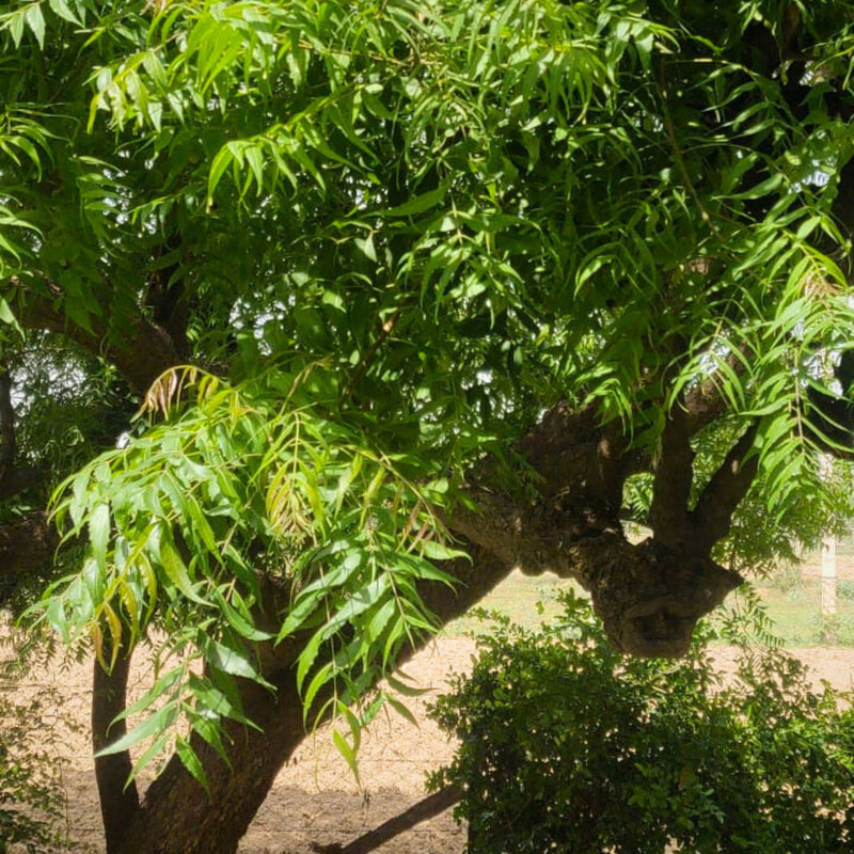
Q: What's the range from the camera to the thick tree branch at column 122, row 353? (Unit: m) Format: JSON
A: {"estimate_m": 3.20}
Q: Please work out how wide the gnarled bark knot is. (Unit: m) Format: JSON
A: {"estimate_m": 0.29}
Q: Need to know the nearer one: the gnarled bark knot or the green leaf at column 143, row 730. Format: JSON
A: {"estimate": "green leaf"}
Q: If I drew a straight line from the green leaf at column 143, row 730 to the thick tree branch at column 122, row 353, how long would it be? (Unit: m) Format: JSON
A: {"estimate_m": 1.42}
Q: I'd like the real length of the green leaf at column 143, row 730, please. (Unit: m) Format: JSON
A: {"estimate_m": 0.11}
